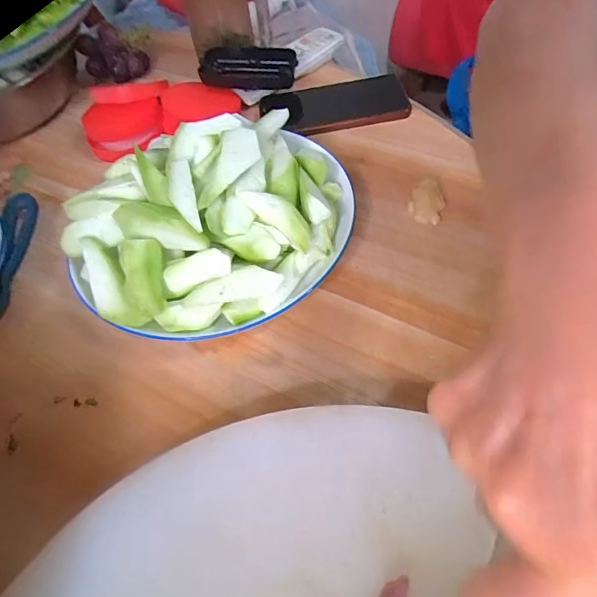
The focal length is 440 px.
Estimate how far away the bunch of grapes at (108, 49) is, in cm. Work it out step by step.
Edge pixels: (78, 53), (145, 53)
Actual size ≈ 8.5 cm
Size in the image = 145 - 78 = 67 px
Depth = focal length × actual size / size in the image = 440 × 8.5 / 67 = 55.8 cm
